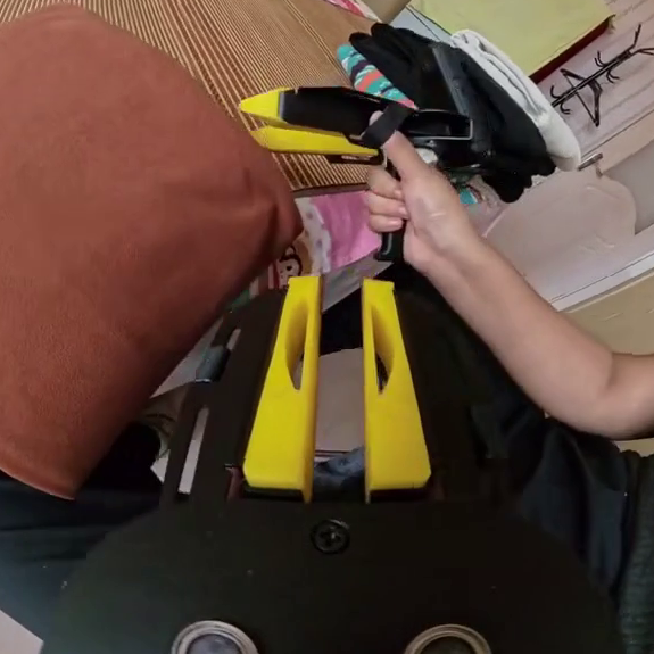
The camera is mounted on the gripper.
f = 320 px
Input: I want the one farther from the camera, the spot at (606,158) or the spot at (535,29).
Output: The spot at (606,158)
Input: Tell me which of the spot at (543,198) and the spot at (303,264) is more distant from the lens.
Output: The spot at (543,198)
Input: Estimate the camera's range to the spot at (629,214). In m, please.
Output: 1.58 meters
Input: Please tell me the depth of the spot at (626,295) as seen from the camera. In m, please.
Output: 1.23 meters
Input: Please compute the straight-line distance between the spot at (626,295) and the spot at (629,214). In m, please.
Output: 0.97 meters
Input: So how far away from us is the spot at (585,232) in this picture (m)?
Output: 1.85 meters
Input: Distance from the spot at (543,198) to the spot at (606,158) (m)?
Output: 0.60 meters
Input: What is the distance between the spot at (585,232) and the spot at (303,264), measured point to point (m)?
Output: 2.53 meters
